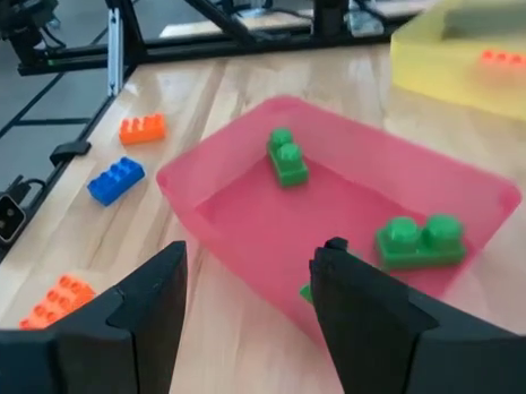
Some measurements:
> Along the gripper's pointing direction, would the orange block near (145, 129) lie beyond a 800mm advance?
no
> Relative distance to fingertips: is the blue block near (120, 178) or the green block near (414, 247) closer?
Nearer: the green block
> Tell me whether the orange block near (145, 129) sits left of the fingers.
yes
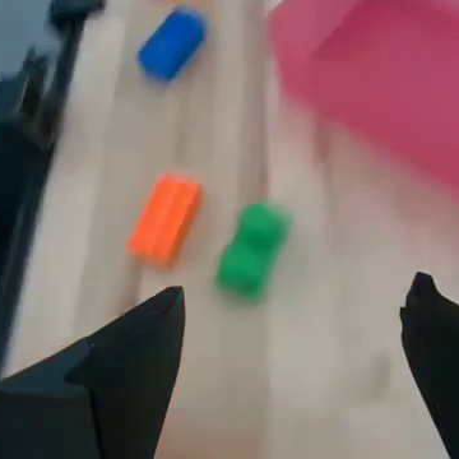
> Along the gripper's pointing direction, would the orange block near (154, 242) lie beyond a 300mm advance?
no
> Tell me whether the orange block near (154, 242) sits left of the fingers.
yes
